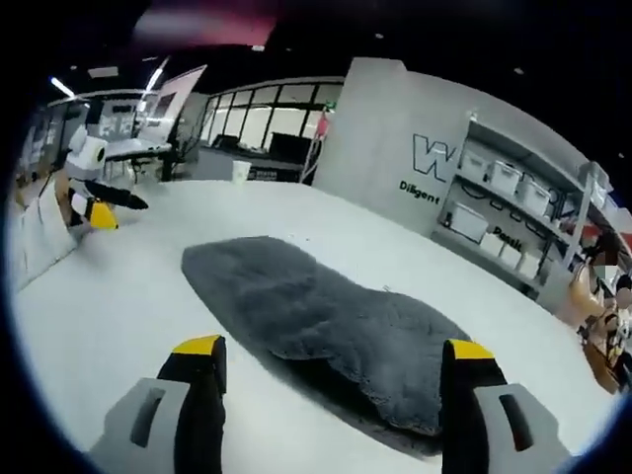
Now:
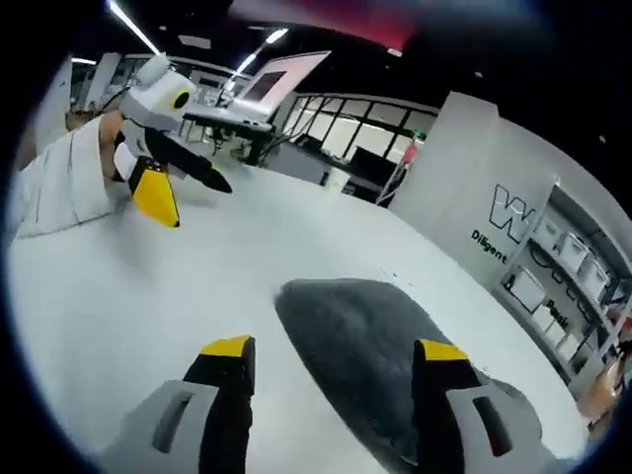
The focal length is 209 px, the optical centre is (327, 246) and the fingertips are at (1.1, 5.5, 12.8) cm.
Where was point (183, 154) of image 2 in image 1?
[109, 191]
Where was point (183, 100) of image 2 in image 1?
[101, 153]
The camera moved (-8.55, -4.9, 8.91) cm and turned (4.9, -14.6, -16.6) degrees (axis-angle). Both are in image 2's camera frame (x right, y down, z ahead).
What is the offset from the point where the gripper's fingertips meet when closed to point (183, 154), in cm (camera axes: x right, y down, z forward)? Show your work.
Match in image 1: (109, 191)
Lens distortion: too large to triangulate
Depth by eye ≈ 19.6 cm
Right of the camera ≈ -18.0 cm
Down from the camera ≈ -11.5 cm
From the fingertips = (right, down, depth) - fingertips = (-18.0, -11.5, 19.6) - (1.1, 5.5, 12.8) = (-19.1, -17.0, 6.8) cm
Would closing now pinch that exact spot? no
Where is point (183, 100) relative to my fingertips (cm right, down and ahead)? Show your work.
Match in image 1: (101, 153)
Lens distortion: too large to triangulate
Depth by eye ≈ 13.5 cm
Right of the camera ≈ -14.8 cm
Down from the camera ≈ -15.0 cm
From the fingertips = (right, down, depth) - fingertips = (-14.8, -15.0, 13.5) - (1.1, 5.5, 12.8) = (-15.9, -20.5, 0.7) cm
Would closing now pinch that exact spot? no
